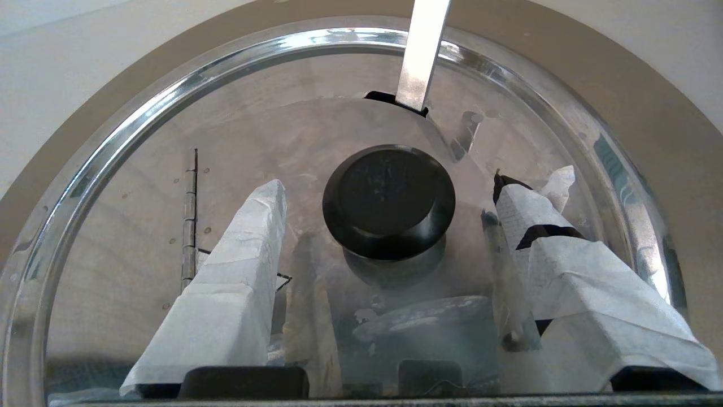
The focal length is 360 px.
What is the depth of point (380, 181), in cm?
12.4
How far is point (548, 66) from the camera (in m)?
0.17
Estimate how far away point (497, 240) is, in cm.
13.7
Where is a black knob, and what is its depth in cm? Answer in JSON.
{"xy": [387, 207], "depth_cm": 12.1}
